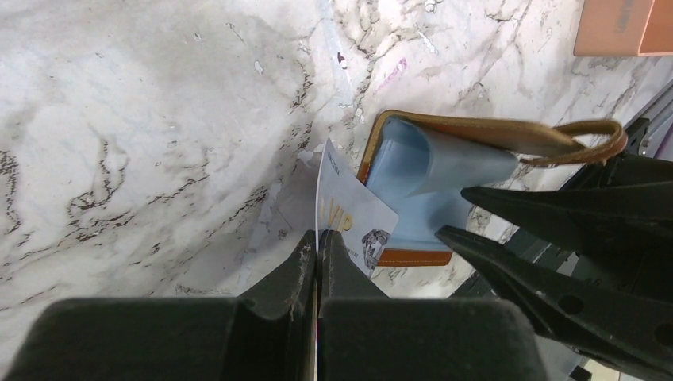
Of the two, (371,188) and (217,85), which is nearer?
(217,85)

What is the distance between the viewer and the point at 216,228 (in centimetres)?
14.3

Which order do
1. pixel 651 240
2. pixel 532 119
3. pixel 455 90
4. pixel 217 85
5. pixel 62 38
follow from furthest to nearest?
1. pixel 532 119
2. pixel 455 90
3. pixel 651 240
4. pixel 217 85
5. pixel 62 38

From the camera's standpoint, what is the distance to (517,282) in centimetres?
18.0

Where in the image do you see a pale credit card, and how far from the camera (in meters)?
[353, 208], 0.173 meters

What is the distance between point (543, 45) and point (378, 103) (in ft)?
0.527

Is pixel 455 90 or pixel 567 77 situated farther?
pixel 567 77

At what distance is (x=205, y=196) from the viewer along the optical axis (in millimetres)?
136

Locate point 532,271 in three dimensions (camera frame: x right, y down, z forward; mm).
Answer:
(91, 37, 161)

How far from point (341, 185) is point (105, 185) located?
3.62 inches

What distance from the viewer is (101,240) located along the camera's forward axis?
11.9cm

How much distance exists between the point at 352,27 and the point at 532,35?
157 mm

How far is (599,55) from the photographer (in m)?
0.265

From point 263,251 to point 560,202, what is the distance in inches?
5.78

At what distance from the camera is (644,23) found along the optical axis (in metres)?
0.239

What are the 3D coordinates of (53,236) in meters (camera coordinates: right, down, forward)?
(-0.093, 0.014, 0.111)

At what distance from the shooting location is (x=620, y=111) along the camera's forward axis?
383mm

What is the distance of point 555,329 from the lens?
0.172 meters
